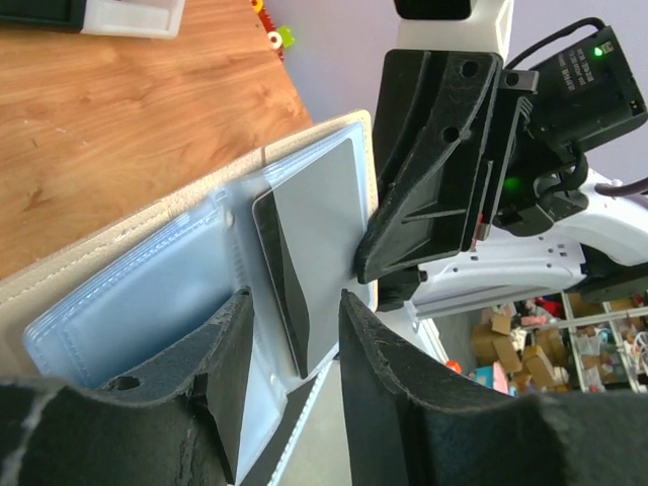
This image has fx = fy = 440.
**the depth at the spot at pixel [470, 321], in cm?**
447.3

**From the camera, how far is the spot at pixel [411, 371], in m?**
0.083

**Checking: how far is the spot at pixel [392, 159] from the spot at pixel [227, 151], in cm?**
35.0

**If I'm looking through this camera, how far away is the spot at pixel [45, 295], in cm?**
9.2

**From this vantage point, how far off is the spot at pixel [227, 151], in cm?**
52.3

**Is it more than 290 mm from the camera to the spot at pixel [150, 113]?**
yes

